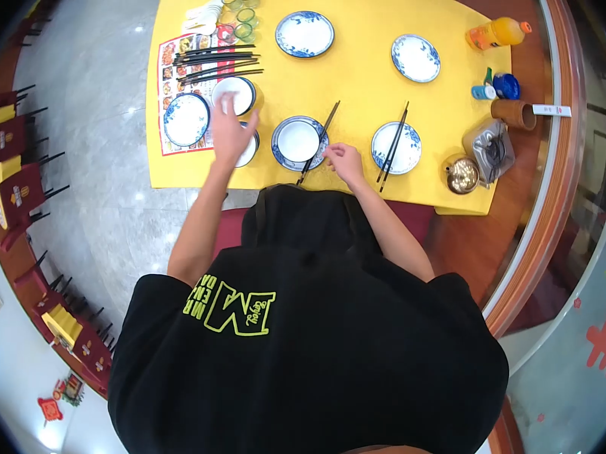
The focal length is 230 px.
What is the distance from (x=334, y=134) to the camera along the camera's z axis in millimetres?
640

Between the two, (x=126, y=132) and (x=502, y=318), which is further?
(x=126, y=132)

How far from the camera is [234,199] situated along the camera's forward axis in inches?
59.93

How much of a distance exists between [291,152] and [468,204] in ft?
2.187

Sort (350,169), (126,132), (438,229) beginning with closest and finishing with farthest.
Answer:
(350,169), (438,229), (126,132)

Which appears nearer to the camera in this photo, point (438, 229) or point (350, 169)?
point (350, 169)

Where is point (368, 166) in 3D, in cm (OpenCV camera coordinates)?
(19.5, -18.4, 66.3)

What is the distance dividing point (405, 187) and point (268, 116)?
0.475 meters

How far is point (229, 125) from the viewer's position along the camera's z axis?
0.427m

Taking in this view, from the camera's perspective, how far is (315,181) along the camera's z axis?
697mm

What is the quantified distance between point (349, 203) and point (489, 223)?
0.629 meters

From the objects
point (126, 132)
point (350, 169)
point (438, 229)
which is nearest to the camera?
point (350, 169)

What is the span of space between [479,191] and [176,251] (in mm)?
959

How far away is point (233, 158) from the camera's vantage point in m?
0.441

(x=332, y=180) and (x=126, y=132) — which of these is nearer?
(x=332, y=180)

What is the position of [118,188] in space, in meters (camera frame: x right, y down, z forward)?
(-1.689, -0.368, 1.618)

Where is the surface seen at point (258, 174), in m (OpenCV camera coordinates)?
(-0.137, -0.164, 0.703)

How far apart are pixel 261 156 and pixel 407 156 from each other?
1.469 ft

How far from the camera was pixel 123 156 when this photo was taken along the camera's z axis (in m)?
1.476

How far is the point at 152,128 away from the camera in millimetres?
635

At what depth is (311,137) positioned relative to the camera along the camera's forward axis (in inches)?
23.23

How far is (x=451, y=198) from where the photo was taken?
0.700 m

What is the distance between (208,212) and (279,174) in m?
0.329
